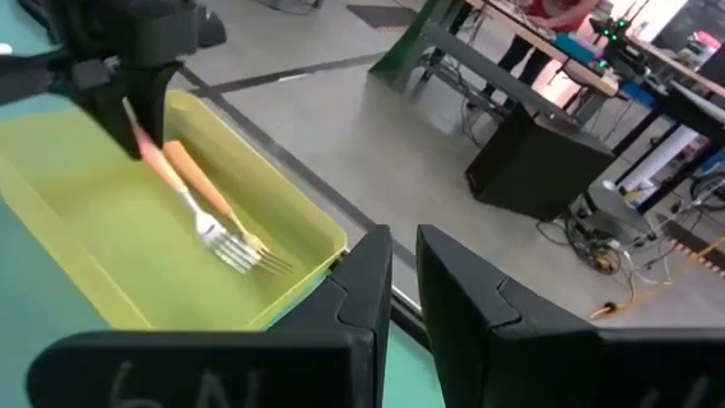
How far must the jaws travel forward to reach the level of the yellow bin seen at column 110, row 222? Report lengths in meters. 0.236 m
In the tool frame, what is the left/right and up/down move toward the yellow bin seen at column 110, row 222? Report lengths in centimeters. 24.8 cm to the left, 11.6 cm down
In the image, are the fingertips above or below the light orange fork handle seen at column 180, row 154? Below
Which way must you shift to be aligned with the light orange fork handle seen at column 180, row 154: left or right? Left
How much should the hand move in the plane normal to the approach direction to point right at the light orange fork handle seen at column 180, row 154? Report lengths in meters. 0.219 m to the left, 0.082 m down
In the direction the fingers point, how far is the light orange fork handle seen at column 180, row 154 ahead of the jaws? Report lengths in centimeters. 33.0 cm
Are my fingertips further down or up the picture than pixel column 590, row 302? Up
